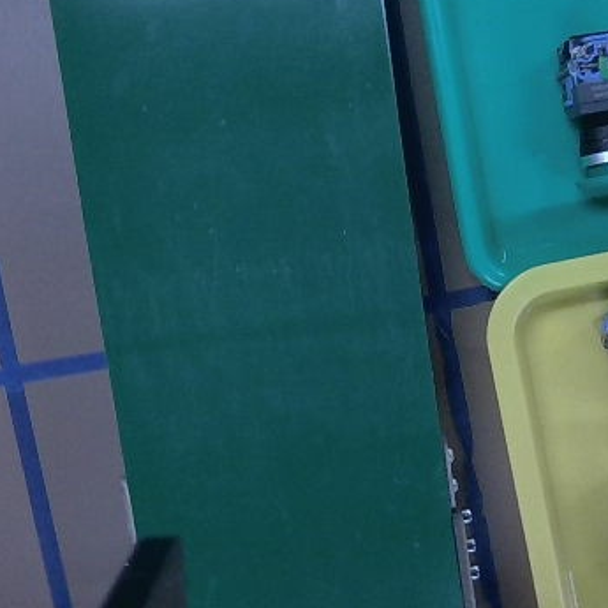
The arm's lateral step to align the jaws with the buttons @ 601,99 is 10.6 cm right.
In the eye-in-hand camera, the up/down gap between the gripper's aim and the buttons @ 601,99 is 11.4 cm up.
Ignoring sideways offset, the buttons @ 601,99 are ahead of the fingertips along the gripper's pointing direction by 26.4 cm.
